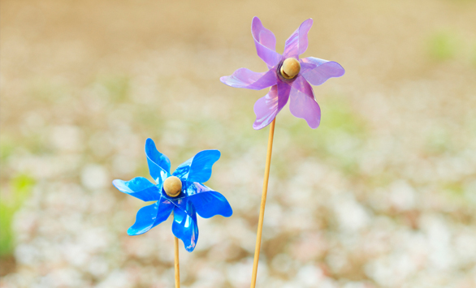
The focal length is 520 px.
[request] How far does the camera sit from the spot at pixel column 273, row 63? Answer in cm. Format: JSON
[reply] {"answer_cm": 37}
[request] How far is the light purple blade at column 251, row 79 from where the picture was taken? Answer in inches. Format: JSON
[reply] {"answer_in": 15}
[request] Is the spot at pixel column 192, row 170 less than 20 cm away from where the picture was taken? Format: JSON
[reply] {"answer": false}
